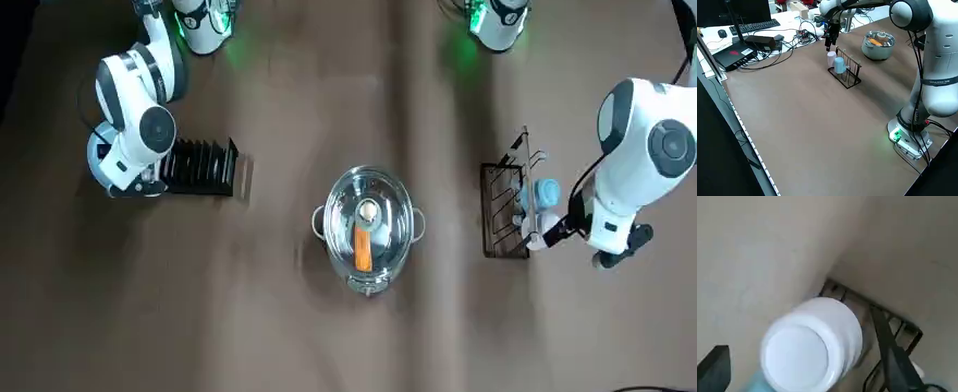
1. By how much, and which way, is the white cup near [810, 347] off to the side of the gripper (millimetres)? Number only. Use signs: + is right.
-2
2. How far in front of the end effector tip, along its axis, is the white cup near [810, 347] (millimetres)? Number only.
22
